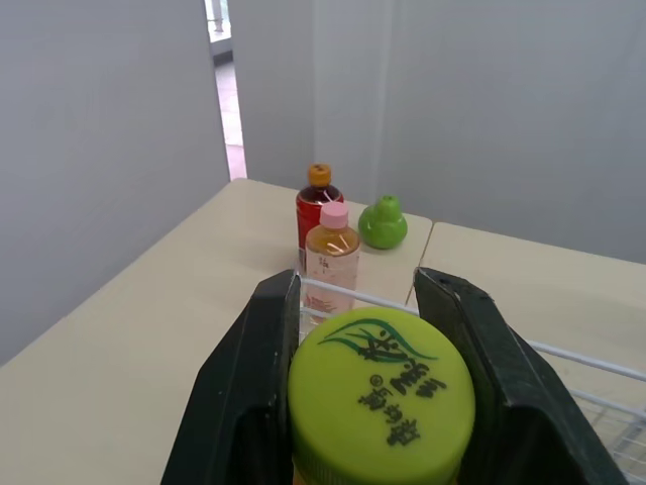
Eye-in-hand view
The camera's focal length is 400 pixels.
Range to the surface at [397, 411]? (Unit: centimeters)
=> Looks like 6.2 centimeters.
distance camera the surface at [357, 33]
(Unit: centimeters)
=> Depth: 90.2 centimeters.
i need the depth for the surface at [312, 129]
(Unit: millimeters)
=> Estimated at 852 millimeters.
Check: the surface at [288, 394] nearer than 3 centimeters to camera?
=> No
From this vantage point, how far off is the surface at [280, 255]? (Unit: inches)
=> It's about 23.9 inches away.
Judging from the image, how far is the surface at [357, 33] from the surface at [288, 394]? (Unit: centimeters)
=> 97.8 centimeters
